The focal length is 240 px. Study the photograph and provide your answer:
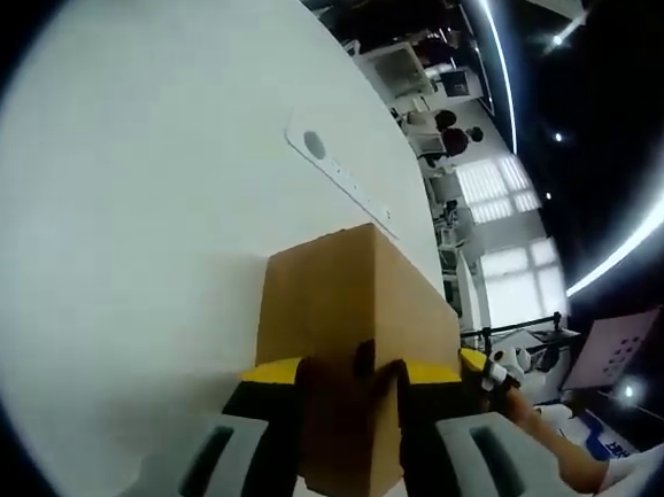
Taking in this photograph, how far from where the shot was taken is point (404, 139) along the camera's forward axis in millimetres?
876

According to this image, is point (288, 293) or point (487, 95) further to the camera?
point (487, 95)

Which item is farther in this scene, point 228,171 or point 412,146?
point 412,146

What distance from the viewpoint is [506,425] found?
1.81 inches

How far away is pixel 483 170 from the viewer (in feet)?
14.684

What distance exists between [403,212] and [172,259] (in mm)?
517

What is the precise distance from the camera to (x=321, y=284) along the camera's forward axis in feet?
0.468

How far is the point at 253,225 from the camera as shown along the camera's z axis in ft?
0.613

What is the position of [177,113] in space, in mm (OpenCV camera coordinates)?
(-123, -106, 138)

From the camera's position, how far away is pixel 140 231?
110 mm

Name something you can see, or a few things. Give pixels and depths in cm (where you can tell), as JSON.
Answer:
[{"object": "wide white tabletop", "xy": [138, 206]}, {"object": "plain brown cardboard shoe box", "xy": [352, 319], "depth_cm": 12.1}]

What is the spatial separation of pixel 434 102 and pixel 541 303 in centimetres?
428.6

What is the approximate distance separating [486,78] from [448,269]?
476.8 cm

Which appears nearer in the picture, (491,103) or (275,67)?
(275,67)

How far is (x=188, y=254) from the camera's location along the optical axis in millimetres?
136

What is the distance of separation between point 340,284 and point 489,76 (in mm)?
6018

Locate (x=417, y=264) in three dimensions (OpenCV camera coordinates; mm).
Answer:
(205, 38, 553)

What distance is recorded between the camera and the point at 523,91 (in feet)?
8.864
